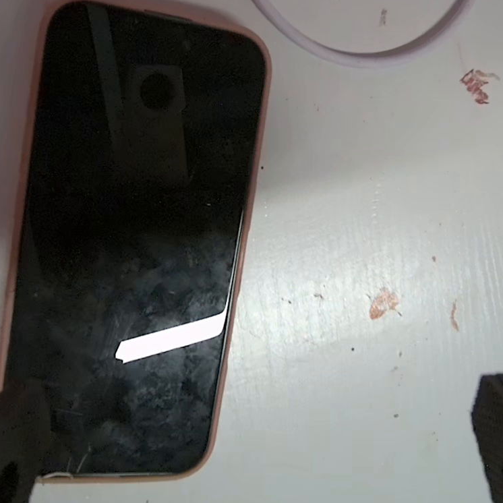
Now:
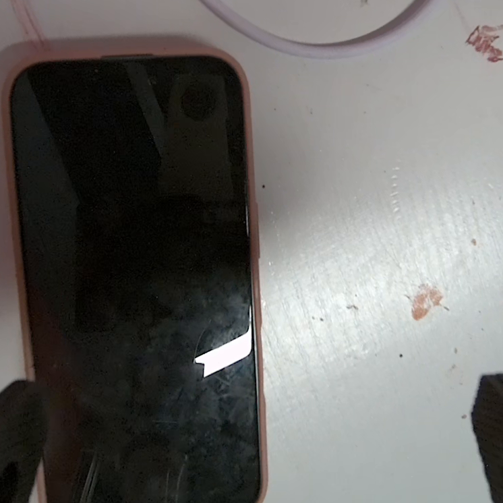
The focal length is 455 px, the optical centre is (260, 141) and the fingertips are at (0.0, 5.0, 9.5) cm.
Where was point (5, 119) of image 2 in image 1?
[39, 46]
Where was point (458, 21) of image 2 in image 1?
[458, 61]
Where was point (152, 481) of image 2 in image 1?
[106, 424]
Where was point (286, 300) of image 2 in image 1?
[261, 277]
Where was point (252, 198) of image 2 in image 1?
[254, 175]
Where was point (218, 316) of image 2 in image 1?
[200, 278]
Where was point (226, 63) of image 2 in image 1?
[255, 44]
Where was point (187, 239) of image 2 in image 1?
[190, 199]
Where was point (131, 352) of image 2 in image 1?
[112, 295]
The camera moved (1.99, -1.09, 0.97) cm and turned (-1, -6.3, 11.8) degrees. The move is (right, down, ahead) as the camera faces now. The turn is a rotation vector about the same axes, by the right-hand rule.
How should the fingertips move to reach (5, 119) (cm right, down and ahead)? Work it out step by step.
Same point in image 1: (39, 46)
Lens distortion: small
Without the rotation = (39, 46) rotated by (1, 6.3, -11.8) degrees = (83, 83)
Disparity in x = 83 - 5 = 78 px
Pixels from centre = 83 - 260 = -177 px
Depth = (focal length * move right - pixels from centre * move ahead) / disparity = (455 * 1.99 - (-177) * 0.97) / 78 = (905.45 - (-171.69)) / 78 = 1077.14 / 78 = 13.8 cm
Right of the camera = (x - centre x) * depth / focal length = (5 - 260) * 13.8 / 455 = -7.7 cm
Down from the camera = (y - centre y) * depth / focal length = (119 - 141) * 13.8 / 455 = -0.7 cm
Offset = (right, down, depth) - fingertips = (-7.7, -0.7, 13.8) - (0.0, 5.0, 9.5) = (-7.7, -5.7, 4.3) cm
Would closing now pinch that exact spot? no
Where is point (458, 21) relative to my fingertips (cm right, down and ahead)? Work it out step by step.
Same point in image 1: (458, 61)
Lens distortion: small
Without the rotation = (458, 61) rotated by (1, 6.3, -11.8) degrees = (498, 2)
Disparity in x = 498 - 458 = 40 px
Pixels from centre = 498 - 260 = 238 px
Depth = (focal length * move right - pixels from centre * move ahead) / disparity = (455 * 1.99 - 238 * 0.97) / 40 = (905.45 - 230.86) / 40 = 674.59 / 40 = 16.9 cm
Right of the camera: about 7.4 cm
Down from the camera: about -4.2 cm
Offset = (right, down, depth) - fingertips = (7.4, -4.2, 16.9) - (0.0, 5.0, 9.5) = (7.4, -9.2, 7.4) cm
Would closing now pinch that exact spot? no
